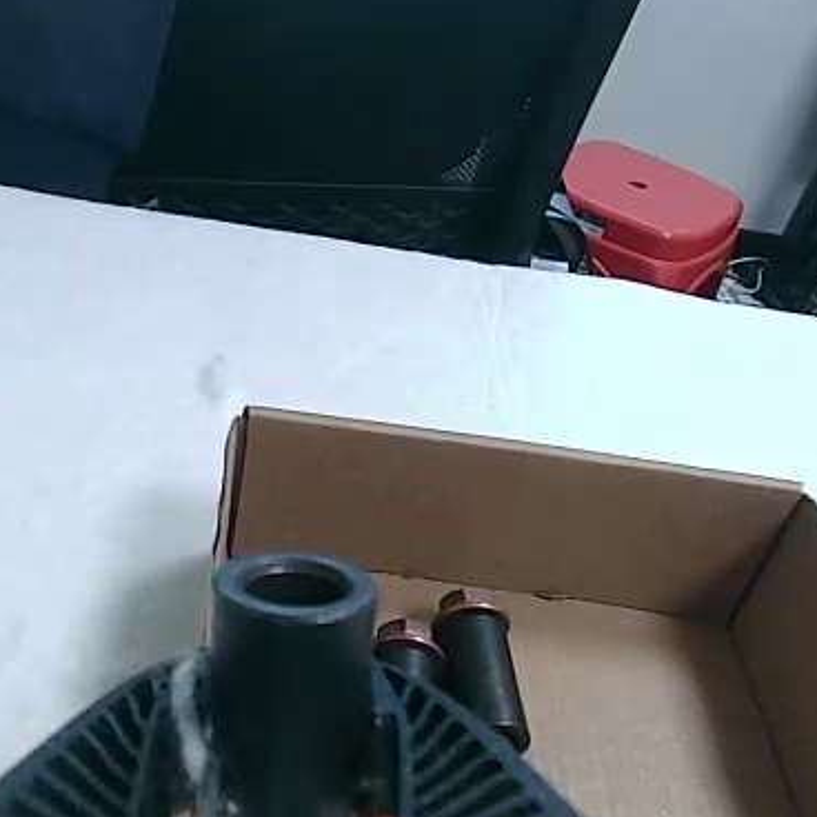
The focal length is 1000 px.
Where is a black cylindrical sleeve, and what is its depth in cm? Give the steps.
Position in the image: (294, 656)
Edge pixels: (211, 715), (368, 726)
Apparent span = √((368 − 211)² + (726 − 715)²) = 157 px
Real span ≈ 1.9 cm
Depth = focal length × real span / apparent span = 1000 × 1.9 / 157 = 12.1 cm
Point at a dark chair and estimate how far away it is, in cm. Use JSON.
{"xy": [258, 78], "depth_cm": 59.5}
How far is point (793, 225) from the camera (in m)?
2.154
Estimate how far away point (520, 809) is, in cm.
10.1
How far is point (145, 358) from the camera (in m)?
0.359
